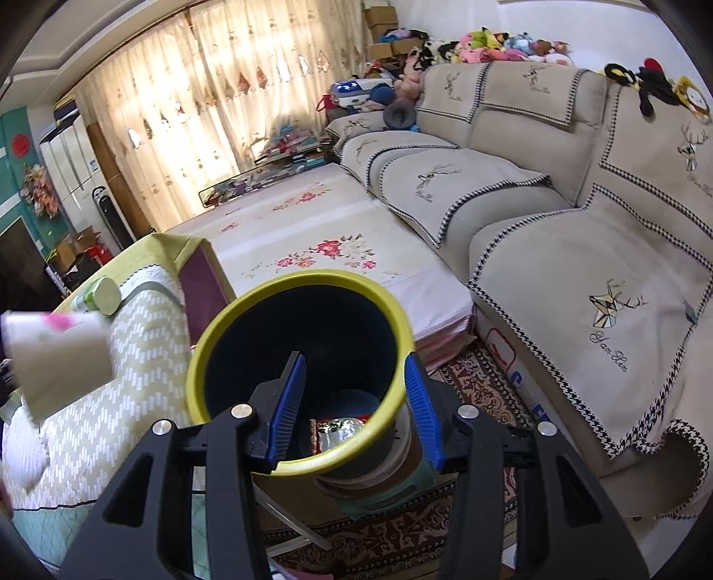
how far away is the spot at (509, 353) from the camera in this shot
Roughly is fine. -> Roughly 72 cm.
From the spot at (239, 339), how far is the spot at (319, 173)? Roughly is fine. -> Roughly 209 cm.
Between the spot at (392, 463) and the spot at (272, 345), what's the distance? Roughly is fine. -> Roughly 27 cm.
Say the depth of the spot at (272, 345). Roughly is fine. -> Roughly 35 cm.
